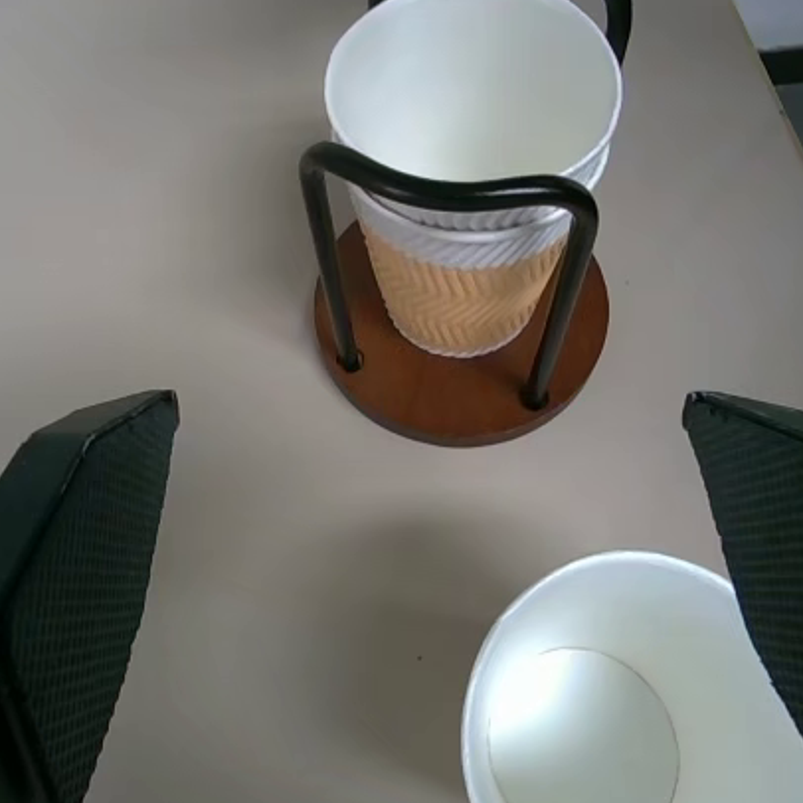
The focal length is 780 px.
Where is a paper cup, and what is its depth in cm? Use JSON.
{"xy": [473, 78], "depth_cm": 23.2}
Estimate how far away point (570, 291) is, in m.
0.205
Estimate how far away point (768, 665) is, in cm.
8.4
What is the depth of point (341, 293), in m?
0.235
